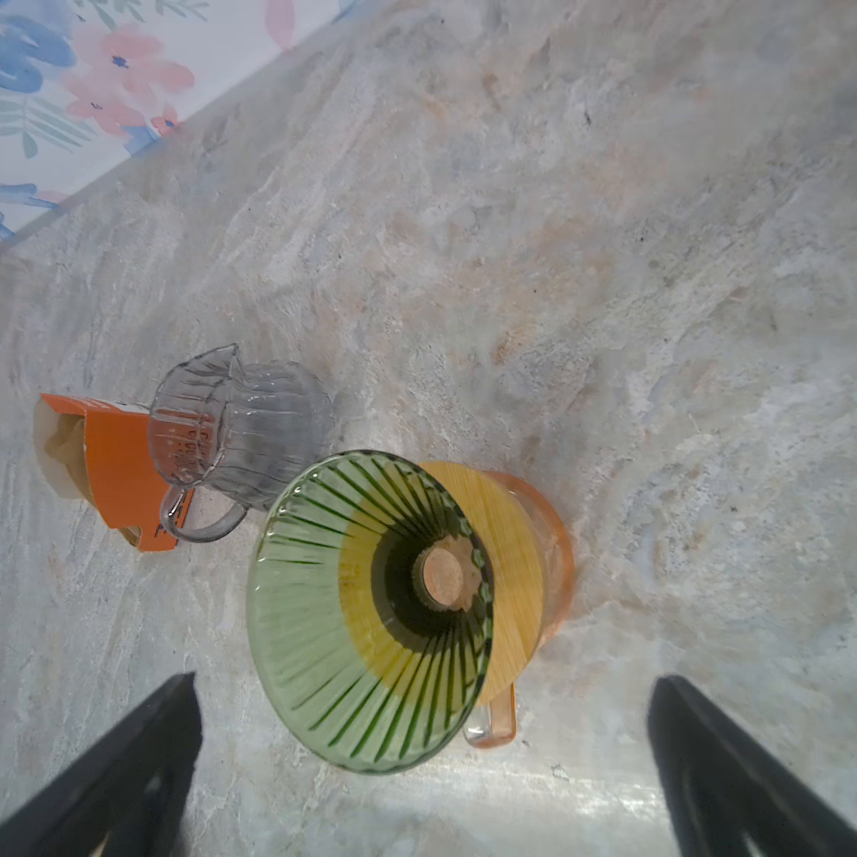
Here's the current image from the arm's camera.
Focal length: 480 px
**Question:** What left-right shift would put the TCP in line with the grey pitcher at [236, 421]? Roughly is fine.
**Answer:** 114 mm to the left

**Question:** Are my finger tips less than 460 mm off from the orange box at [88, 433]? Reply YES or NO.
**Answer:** YES

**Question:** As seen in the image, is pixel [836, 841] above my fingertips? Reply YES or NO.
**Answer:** NO

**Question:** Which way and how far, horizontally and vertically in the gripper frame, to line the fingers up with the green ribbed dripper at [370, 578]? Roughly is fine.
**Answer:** 24 mm to the left; 71 mm down

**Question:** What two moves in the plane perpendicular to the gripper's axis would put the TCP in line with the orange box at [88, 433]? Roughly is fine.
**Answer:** 229 mm to the left; 64 mm down

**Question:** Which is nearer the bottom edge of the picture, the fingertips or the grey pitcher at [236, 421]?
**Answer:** The fingertips

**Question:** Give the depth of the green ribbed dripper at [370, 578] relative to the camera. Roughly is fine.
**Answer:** Roughly 223 mm

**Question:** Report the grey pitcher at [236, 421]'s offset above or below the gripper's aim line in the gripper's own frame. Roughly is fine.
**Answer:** 42 mm down

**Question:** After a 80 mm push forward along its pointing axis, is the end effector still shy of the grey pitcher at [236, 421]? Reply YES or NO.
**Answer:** YES

